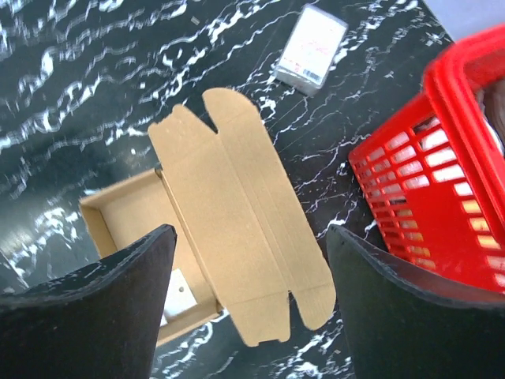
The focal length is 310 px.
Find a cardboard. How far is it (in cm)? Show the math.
Location: (248, 250)
Edge pixels: (152, 125), (252, 345)
Size in the image = sqrt((252 - 152)**2 + (345 - 125)**2) = 242 px
Real size ~ 25.8 cm
Depth = focal length * real size / size in the image = 310 * 25.8 / 242 = 33.0 cm
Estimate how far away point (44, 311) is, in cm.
5.6
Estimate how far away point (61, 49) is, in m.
0.401
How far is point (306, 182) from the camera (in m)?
0.433
